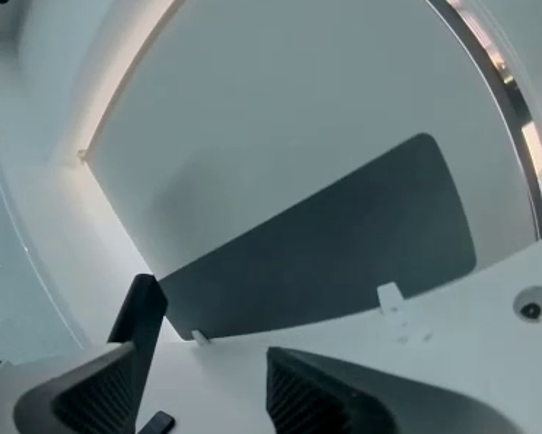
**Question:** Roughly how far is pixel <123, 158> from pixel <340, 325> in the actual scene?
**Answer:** Going straight from pixel <123, 158> to pixel <340, 325> covers 87.4 centimeters.

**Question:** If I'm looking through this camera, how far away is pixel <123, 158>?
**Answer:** Looking through the camera, pixel <123, 158> is about 70.1 centimeters away.

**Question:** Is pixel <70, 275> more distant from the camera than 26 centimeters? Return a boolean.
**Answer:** True

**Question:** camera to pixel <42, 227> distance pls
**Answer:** Pixel <42, 227> lies at roughly 55.7 centimeters from the camera.

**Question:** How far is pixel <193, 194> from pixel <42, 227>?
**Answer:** Pixel <193, 194> and pixel <42, 227> sit about 64.8 centimeters from each other.

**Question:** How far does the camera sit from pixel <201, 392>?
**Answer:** The distance from the camera to pixel <201, 392> comes out to 37.7 centimeters.

